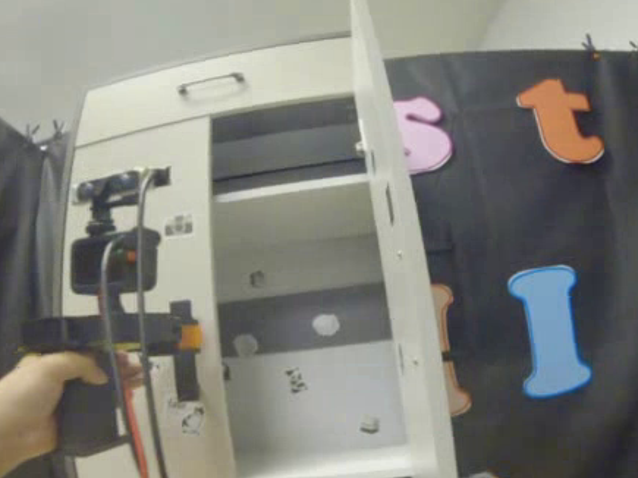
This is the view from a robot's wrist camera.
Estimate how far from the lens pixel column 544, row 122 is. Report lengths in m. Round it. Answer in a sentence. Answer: Pixel column 544, row 122 sits 1.01 metres from the camera.
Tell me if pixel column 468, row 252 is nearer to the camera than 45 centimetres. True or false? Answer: False.
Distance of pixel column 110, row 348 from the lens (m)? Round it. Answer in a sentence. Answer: The camera sees pixel column 110, row 348 at a depth of 0.32 metres.
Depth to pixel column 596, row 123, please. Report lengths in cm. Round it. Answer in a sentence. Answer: Seen from the camera, pixel column 596, row 123 lies at a depth of 99 centimetres.
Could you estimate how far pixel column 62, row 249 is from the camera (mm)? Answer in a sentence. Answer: From the viewpoint of this photo, pixel column 62, row 249 is 610 millimetres away.
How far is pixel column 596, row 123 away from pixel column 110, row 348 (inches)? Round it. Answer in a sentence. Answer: Pixel column 596, row 123 and pixel column 110, row 348 are 45 inches apart.
